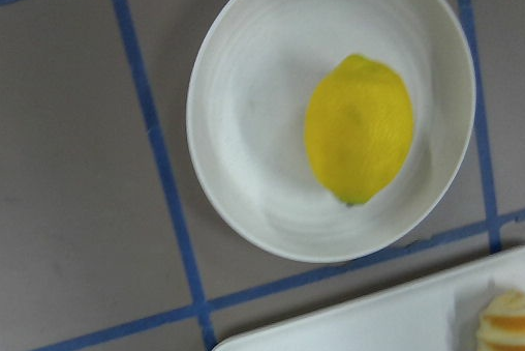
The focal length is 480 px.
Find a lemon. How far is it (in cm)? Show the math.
Location: (359, 116)
Opposite edges: (328, 189), (388, 67)
Size in the image = sqrt((388 - 328)**2 + (189 - 67)**2) = 136 px
Actual size ~ 7.9 cm
Depth = focal length * actual size / size in the image = 480 * 7.9 / 136 = 27.9 cm
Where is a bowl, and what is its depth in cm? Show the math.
Location: (274, 41)
Opposite edges: (187, 124), (471, 124)
Size in the image = 471 - 187 = 284 px
Actual size ~ 19.4 cm
Depth = focal length * actual size / size in the image = 480 * 19.4 / 284 = 32.8 cm
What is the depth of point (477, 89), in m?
0.35
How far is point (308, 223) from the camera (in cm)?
34.8
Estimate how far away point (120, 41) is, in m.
0.32
